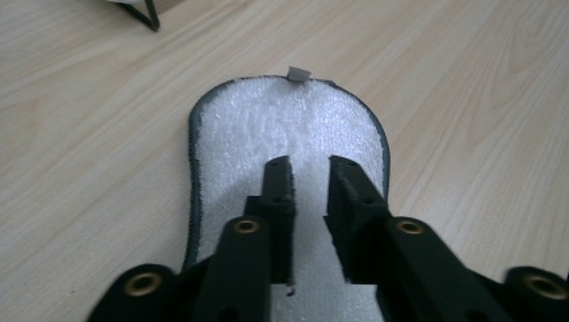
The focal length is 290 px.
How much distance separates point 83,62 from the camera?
0.155 metres

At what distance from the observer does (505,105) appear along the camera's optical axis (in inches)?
7.53

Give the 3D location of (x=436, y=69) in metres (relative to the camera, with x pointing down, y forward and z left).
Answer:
(-0.062, 0.195, -0.103)

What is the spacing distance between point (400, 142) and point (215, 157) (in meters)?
0.104

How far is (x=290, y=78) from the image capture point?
0.520ft

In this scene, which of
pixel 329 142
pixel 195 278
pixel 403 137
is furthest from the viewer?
pixel 403 137

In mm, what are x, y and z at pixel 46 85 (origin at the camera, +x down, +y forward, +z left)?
(-39, 146, 121)

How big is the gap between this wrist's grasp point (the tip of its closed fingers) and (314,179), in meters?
0.012

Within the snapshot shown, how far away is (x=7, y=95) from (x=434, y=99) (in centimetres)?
23.3

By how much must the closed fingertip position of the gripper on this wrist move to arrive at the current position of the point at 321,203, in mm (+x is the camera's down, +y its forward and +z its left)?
(10, 6, -5)

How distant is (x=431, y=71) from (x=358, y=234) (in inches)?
6.39

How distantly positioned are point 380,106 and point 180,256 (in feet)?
0.443

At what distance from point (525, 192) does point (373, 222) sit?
145 millimetres

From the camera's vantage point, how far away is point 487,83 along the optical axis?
19.7 cm

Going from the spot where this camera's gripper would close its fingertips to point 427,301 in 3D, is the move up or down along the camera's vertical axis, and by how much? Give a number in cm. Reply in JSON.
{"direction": "down", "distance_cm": 1.7}

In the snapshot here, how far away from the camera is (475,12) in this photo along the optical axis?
0.230 metres

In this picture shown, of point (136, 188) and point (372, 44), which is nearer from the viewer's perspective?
point (136, 188)

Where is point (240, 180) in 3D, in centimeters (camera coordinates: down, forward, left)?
(0.8, 11.9, 1.8)

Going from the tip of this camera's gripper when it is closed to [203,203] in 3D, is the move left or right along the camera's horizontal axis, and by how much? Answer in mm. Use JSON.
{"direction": "left", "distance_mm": 42}

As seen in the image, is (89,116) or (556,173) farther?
(556,173)

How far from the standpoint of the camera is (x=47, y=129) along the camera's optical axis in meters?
0.137

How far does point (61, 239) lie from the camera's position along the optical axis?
11.8cm

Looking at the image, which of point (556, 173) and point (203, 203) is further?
point (556, 173)

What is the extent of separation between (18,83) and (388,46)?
8.44 inches

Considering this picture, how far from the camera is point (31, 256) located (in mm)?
114

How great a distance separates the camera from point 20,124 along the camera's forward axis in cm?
13.6

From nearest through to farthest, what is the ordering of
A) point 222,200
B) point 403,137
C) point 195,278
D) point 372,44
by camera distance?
point 195,278 < point 222,200 < point 403,137 < point 372,44
